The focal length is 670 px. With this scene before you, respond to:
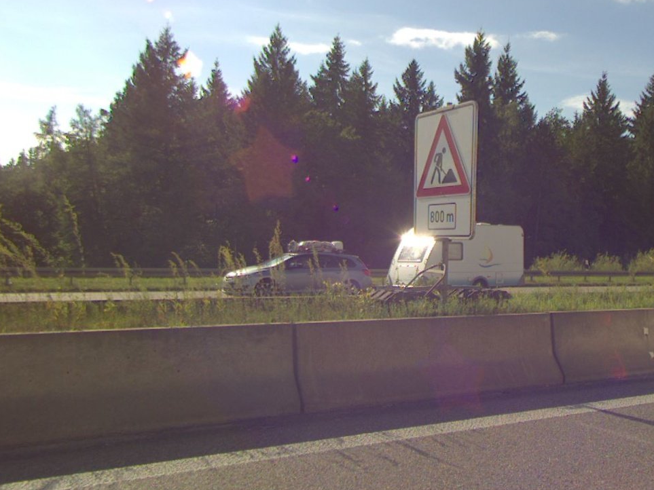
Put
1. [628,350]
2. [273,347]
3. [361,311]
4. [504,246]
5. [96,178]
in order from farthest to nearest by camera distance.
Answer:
[96,178]
[504,246]
[628,350]
[361,311]
[273,347]

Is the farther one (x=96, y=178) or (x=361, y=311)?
(x=96, y=178)

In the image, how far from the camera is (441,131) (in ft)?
27.7

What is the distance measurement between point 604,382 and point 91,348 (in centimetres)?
558

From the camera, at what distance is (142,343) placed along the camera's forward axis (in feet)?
19.8

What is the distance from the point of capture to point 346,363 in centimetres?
689

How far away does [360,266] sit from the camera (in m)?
20.6

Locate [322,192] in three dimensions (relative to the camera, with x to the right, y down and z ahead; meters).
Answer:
(-0.38, -5.44, 72.04)

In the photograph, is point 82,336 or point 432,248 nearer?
point 82,336

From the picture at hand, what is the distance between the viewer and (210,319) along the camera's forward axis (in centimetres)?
639

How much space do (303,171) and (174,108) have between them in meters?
13.0

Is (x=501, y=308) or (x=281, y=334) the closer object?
(x=281, y=334)

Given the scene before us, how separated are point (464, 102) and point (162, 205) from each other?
5841 cm

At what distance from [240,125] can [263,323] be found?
59.9 m

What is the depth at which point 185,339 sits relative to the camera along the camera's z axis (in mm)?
6212

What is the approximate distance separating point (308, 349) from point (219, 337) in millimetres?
911

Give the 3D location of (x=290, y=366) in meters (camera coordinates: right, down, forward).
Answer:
(-0.36, 1.16, 6.67)

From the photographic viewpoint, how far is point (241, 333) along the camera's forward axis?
21.1 feet

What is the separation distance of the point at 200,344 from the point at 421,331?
260 cm

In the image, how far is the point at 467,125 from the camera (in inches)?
318

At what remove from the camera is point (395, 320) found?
23.9 ft

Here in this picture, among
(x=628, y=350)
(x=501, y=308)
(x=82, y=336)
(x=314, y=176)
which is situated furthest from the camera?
(x=314, y=176)

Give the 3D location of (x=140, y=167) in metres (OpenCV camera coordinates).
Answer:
(-16.34, -6.53, 60.71)
